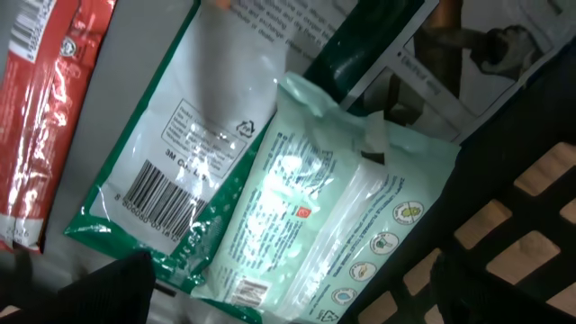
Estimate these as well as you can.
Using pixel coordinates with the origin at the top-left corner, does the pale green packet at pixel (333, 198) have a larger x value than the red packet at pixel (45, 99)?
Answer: Yes
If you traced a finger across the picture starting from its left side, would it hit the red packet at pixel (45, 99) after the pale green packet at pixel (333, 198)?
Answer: No
